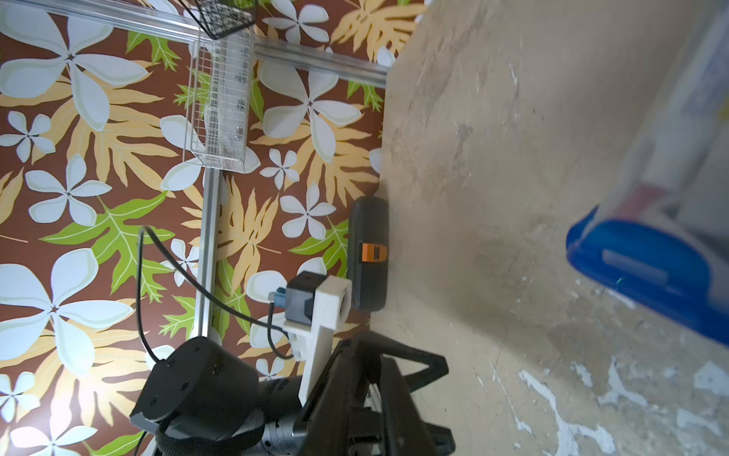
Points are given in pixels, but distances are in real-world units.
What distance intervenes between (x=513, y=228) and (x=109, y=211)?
788 mm

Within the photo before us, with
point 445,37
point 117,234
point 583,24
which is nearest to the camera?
point 583,24

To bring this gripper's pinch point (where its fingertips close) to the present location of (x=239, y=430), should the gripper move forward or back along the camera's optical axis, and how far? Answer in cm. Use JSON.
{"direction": "forward", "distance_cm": 11.3}

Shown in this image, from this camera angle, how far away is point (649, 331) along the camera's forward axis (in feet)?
0.48

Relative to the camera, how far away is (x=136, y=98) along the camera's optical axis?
58.0 cm

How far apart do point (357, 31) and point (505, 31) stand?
0.41 m

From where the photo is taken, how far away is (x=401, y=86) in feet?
1.83

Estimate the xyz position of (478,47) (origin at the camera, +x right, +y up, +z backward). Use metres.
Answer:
(0.141, 0.205, -0.312)

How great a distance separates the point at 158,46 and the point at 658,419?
0.92 meters

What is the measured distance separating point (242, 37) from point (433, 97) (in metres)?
0.37

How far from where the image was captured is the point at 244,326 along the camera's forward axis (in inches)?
25.83

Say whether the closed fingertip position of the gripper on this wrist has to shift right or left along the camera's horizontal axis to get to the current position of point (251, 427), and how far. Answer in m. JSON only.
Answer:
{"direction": "left", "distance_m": 0.093}

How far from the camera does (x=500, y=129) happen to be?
0.27 metres

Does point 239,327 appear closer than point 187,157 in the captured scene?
No

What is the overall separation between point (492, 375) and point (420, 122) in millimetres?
373

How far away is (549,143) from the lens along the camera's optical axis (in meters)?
0.21

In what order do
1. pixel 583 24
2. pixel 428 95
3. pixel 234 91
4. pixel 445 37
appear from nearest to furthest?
pixel 583 24, pixel 445 37, pixel 428 95, pixel 234 91

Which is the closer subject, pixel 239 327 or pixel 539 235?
pixel 539 235

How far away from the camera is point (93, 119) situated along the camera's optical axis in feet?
1.84

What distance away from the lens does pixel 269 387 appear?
0.24m

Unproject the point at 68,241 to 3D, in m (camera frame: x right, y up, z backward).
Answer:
(-0.643, -0.029, -0.558)

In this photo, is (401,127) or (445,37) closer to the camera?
(445,37)

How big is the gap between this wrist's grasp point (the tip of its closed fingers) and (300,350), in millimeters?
140

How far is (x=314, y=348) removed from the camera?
0.635 feet

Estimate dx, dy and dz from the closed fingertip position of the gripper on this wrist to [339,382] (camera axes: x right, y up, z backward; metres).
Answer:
(-0.008, 0.005, 0.015)

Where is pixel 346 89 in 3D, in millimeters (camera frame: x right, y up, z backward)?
(-46, 352, -703)

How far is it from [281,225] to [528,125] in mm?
576
